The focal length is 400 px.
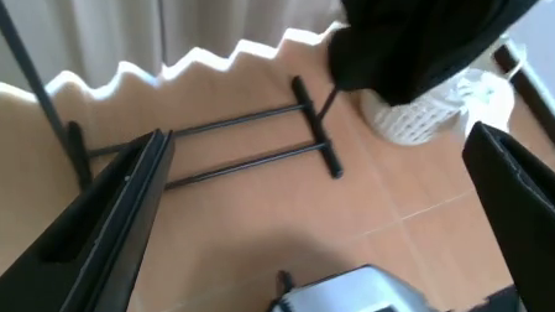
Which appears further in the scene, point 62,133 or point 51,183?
point 51,183

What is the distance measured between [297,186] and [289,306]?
1.564 feet

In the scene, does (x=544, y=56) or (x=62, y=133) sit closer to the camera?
(x=62, y=133)

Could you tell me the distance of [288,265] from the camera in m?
1.180

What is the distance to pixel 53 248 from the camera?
13.6 centimetres

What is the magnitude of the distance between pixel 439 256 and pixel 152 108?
1.048 metres

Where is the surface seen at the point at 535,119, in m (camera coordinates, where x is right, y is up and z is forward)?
(1.082, 0.154, 1.646)

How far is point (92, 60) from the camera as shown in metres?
1.206

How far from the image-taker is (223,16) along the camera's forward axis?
129.8 centimetres

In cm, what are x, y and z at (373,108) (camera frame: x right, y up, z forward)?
(33.3, 16.6, 138.4)

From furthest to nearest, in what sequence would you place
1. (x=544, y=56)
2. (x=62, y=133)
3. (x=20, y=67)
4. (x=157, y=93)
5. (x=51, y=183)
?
(x=544, y=56) > (x=157, y=93) > (x=51, y=183) > (x=62, y=133) > (x=20, y=67)

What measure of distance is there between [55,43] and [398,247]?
46.89 inches

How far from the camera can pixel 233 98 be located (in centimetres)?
139.7

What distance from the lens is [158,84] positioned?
1.362m

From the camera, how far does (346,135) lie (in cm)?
142.2

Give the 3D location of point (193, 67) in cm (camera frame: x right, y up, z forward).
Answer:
(-29.5, 31.2, 142.1)

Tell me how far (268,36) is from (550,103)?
46.03 inches

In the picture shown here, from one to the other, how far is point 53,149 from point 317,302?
0.876 m

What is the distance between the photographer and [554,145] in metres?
1.600

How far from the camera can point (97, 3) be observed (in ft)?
3.513

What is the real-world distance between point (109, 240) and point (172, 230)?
3.494 ft

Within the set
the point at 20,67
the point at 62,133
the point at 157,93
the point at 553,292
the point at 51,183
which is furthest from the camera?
the point at 157,93

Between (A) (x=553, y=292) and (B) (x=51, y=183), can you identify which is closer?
(A) (x=553, y=292)
